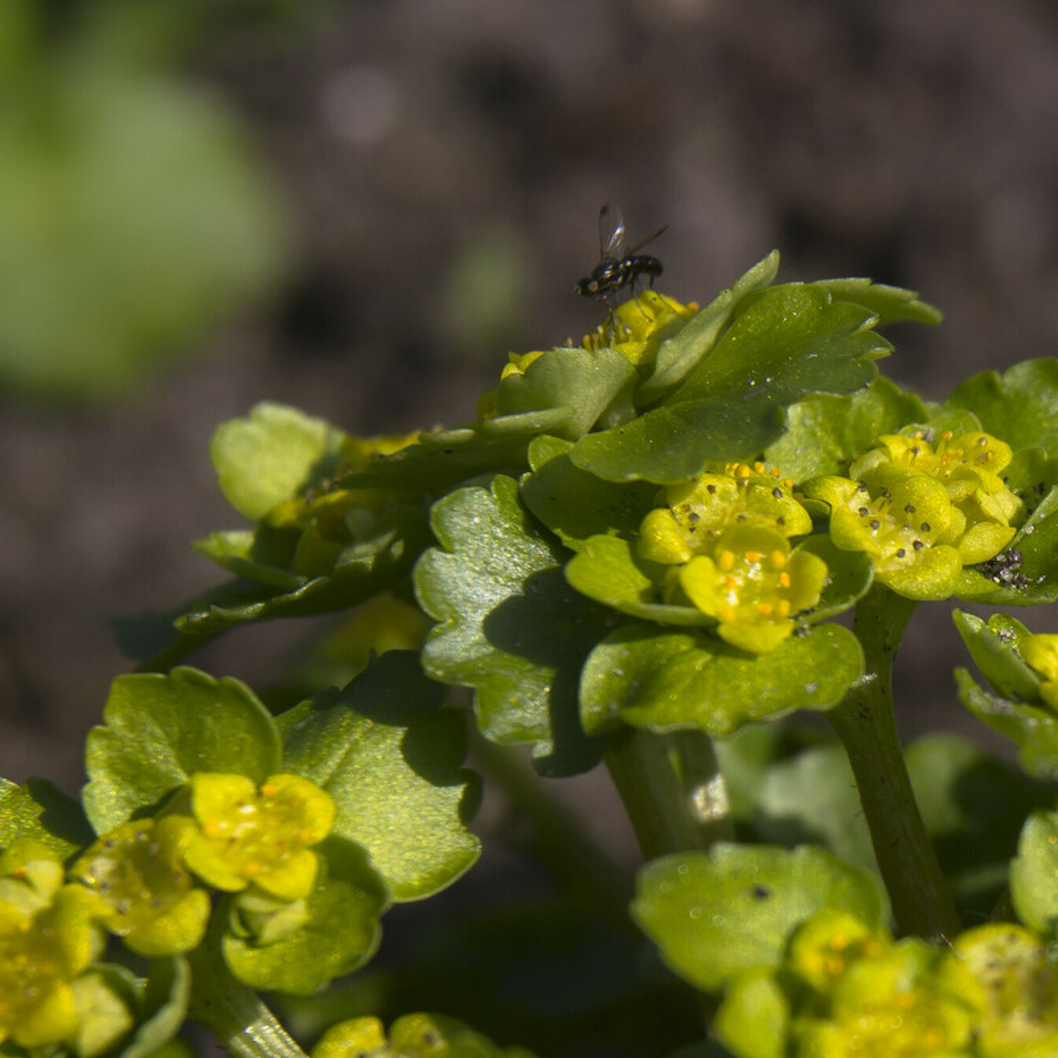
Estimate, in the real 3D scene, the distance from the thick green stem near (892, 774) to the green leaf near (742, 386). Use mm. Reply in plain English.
roughly 13 millimeters
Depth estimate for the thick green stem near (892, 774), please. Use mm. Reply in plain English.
The depth is 71 millimeters.
